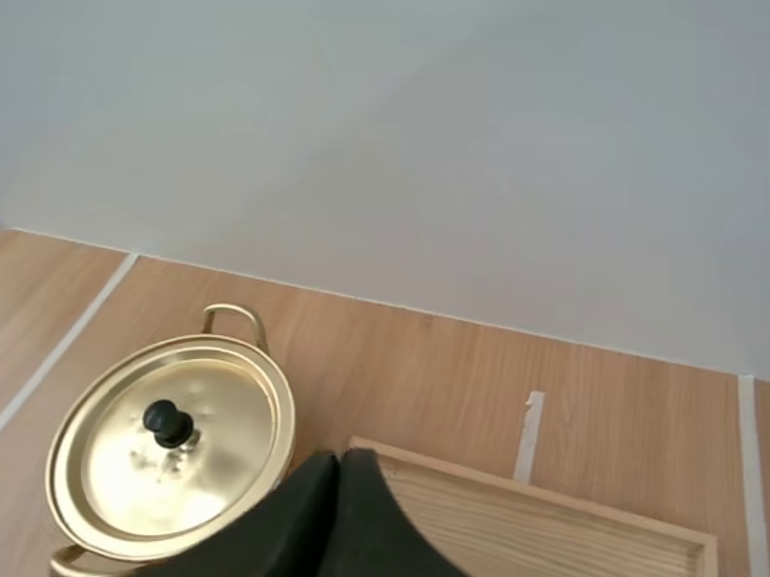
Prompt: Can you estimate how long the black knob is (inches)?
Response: 1.3

